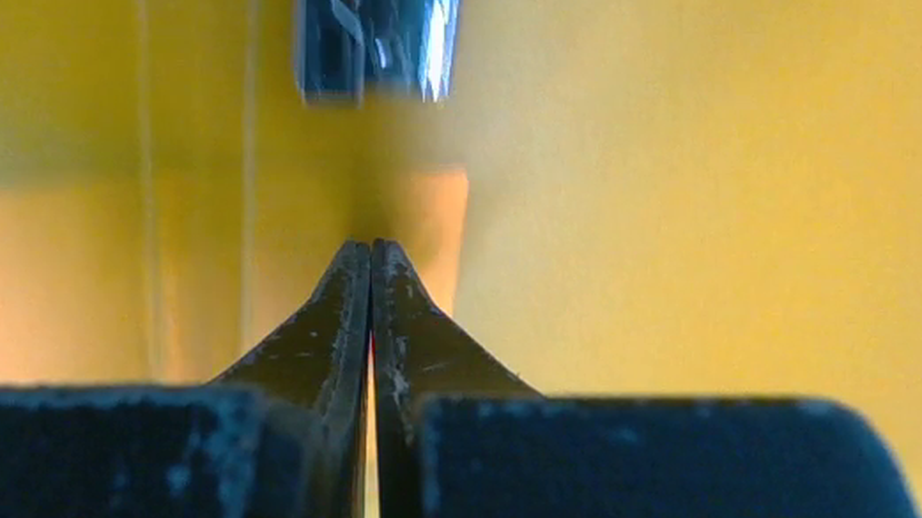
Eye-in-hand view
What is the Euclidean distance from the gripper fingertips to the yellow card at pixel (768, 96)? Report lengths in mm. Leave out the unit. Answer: 82
